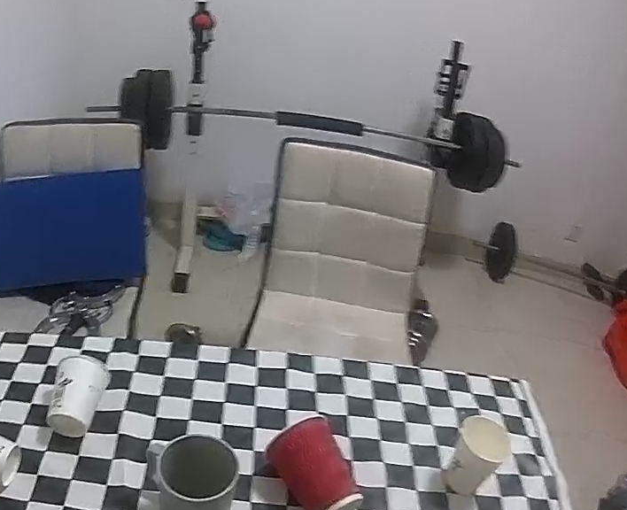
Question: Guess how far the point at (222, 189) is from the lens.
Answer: 2.475 m

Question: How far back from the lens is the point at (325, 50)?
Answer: 2.231 m

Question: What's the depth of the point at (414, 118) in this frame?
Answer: 2.432 m

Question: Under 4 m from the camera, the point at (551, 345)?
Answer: yes

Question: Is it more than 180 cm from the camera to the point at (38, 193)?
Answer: no

